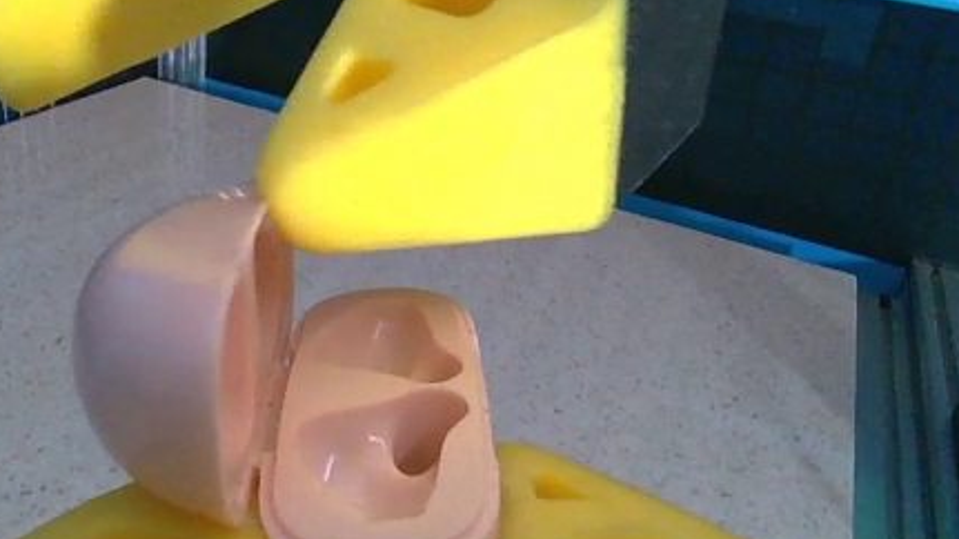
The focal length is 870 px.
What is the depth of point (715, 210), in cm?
75.3
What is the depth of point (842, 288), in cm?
63.6
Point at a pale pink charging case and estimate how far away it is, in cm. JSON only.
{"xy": [359, 417], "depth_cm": 7.6}
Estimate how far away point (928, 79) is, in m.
0.645
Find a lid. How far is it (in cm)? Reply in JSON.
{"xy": [185, 301], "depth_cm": 6.7}
